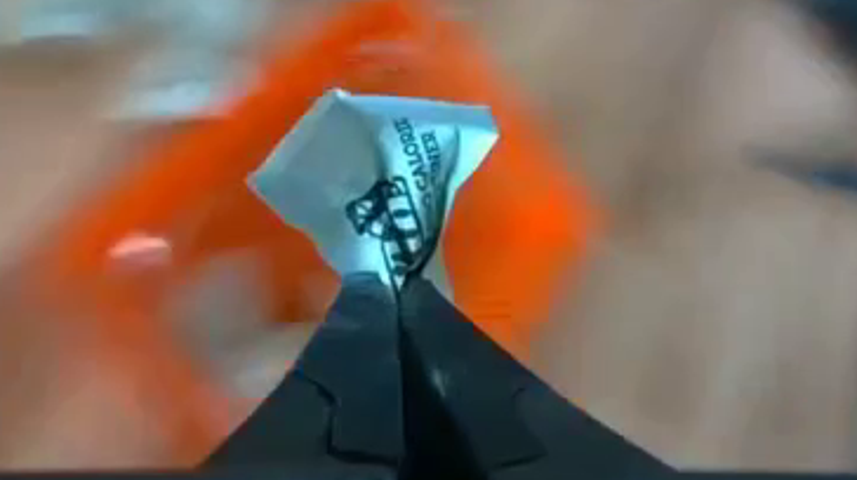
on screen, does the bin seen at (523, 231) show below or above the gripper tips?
Above.
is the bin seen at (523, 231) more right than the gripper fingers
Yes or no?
Yes.
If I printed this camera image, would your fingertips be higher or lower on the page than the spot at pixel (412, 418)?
Higher.
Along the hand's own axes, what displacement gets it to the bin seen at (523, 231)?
Right 6.0 cm, down 5.4 cm and forward 15.8 cm.
